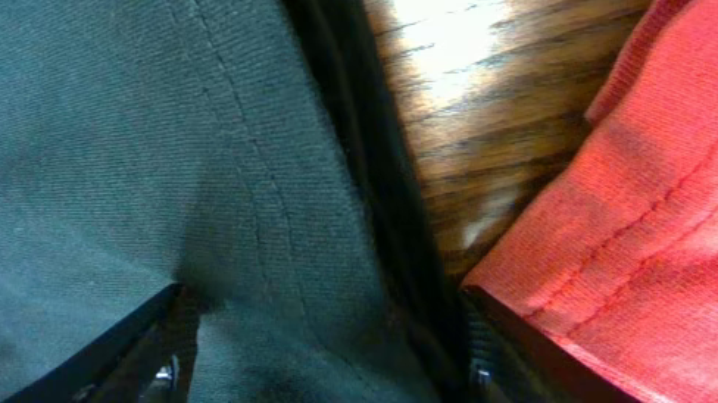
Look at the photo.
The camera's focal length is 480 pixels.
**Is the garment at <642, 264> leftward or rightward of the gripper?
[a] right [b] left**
[a]

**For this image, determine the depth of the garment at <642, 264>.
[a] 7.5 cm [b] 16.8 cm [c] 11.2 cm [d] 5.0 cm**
[a]

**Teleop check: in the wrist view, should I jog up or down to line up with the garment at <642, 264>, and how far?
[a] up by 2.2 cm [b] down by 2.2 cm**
[a]

